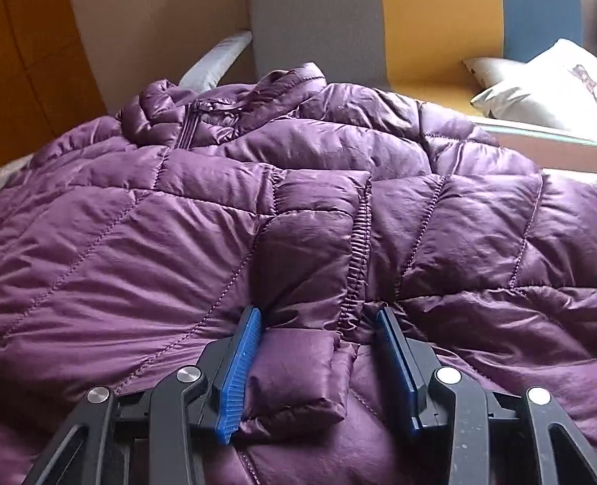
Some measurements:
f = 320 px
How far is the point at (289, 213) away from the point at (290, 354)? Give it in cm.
About 5.3 cm.

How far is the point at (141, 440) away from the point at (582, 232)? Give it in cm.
About 18.5 cm.

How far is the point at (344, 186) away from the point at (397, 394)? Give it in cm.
About 8.0 cm.

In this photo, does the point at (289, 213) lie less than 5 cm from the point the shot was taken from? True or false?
False

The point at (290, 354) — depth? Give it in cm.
8.9 cm from the camera.

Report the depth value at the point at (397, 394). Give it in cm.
The camera is 7.9 cm from the point at (397, 394).

